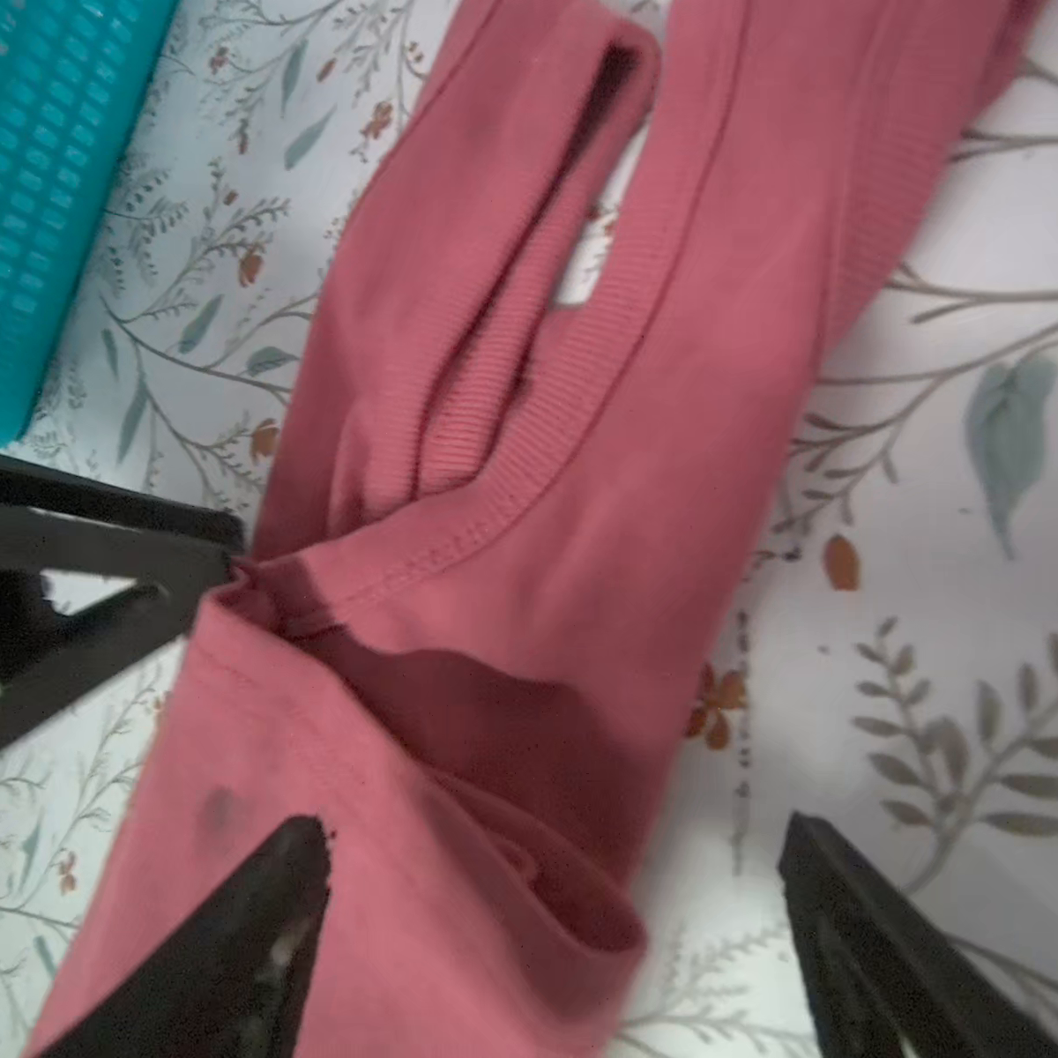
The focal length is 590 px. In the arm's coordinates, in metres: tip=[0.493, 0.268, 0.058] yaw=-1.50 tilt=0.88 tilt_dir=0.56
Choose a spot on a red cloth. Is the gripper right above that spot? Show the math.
Red cloth: pixel (435, 685)
Spot straight below the gripper: (622, 820)
Gap right in the image ≈ -0.041 m
Gap up in the image ≈ 0.026 m
Image right, in the arm's axes = (cos(yaw), sin(yaw)) = (cos(-1.50), sin(-1.50)) = (0.071, -0.997)
Image up, in the arm's axes = (-sin(yaw), cos(yaw)) = (0.997, 0.071)
Move = gap right * image right + gap up * image up = -0.041 * (0.071, -0.997) + 0.026 * (0.997, 0.071) = (0.023, 0.043) m
Target = tip + move = (0.493, 0.268) + (0.023, 0.043) = (0.516, 0.311) m
Distance to move = sqrt(0.023^2 + 0.043^2) = 0.049 m
Lined up (within 0.02 m)? 0.049 >= 0.02, so no
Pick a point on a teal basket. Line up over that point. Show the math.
Teal basket: pixel (7, 85)
Spot straight below the gripper: (622, 820)
Gap right in the image ≈ -0.262 m
Gap up in the image ≈ 0.272 m
Image right, in the arm's axes = (cos(yaw), sin(yaw)) = (cos(-1.50), sin(-1.50)) = (0.071, -0.997)
Image up, in the arm's axes = (-sin(yaw), cos(yaw)) = (0.997, 0.071)
Move = gap right * image right + gap up * image up = -0.262 * (0.071, -0.997) + 0.272 * (0.997, 0.071) = (0.253, 0.281) m
Target = tip + move = (0.493, 0.268) + (0.253, 0.281) = (0.746, 0.549) m
Distance to move = sqrt(0.253^2 + 0.281^2) = 0.378 m
Lined up already (within 0.02 m)? 0.378 >= 0.02, so no
